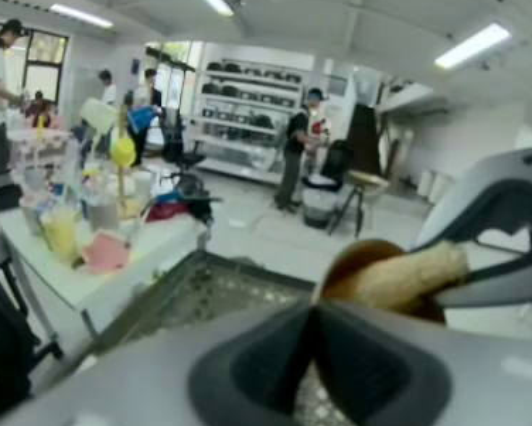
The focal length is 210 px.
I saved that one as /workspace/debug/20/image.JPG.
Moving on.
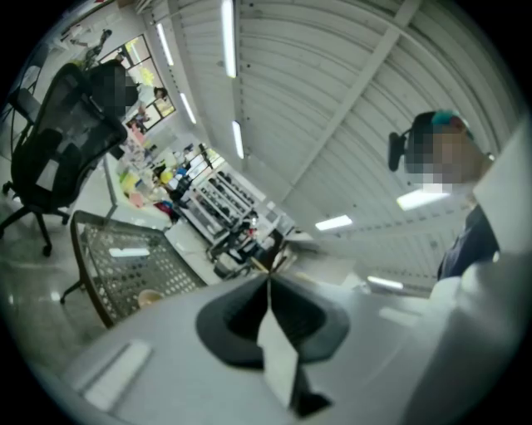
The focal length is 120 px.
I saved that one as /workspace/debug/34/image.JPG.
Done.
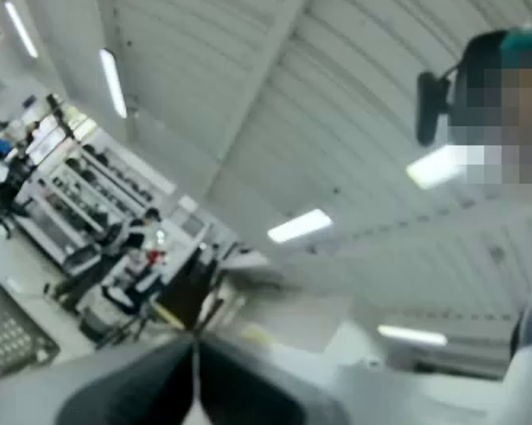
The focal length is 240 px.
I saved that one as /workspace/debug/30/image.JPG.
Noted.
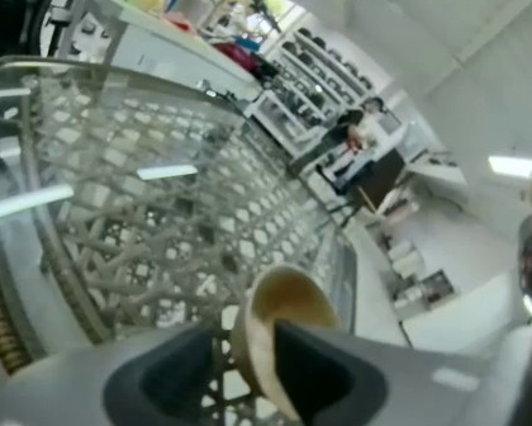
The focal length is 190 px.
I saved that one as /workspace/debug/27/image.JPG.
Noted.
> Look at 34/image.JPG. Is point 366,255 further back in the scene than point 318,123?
yes
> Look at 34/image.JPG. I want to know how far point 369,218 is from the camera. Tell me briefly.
About 208 cm from the camera.
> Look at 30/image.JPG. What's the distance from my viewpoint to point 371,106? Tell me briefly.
I'd estimate 172 cm.
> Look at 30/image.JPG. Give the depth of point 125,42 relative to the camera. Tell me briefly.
Somewhere near 218 cm.
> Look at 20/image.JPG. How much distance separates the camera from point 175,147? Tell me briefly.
It's roughly 297 cm from the lens.
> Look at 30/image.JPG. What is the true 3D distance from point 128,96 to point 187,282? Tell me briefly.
~366 cm
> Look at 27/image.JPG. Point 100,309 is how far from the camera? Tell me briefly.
Somewhere near 9 cm.
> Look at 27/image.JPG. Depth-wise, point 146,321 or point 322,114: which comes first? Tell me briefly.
Point 146,321 is closest.
